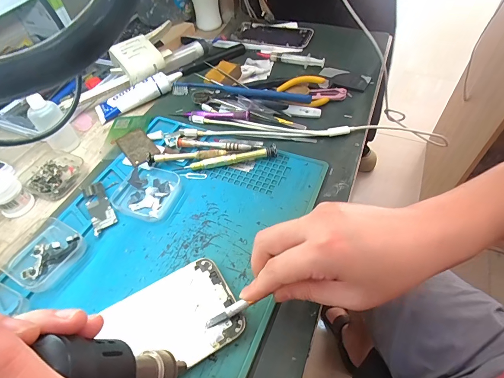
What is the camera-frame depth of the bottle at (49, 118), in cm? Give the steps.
Edges: (30, 95), (72, 151)
Actual span across the line of sight ≈ 8.9 cm
Apparent span = √((72 − 30)² + (151 − 95)²) = 70 px
Focal length ≈ 310 px
Depth = focal length × actual span / apparent span = 310 × 8.9 / 70 = 39.4 cm
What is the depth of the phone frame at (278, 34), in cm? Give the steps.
Edges: (236, 31), (311, 39)
Actual span across the line of sight ≈ 13.9 cm
Apparent span = √((311 − 236)² + (39 − 31)²) = 75 px
Depth = focal length × actual span / apparent span = 310 × 13.9 / 75 = 57.5 cm
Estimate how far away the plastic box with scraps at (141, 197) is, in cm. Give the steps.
Edges: (161, 169), (134, 217)
Actual span across the line of sight ≈ 6.2 cm
Apparent span = √((161 − 134)² + (217 − 169)²) = 55 px
Depth = focal length × actual span / apparent span = 310 × 6.2 / 55 = 34.9 cm
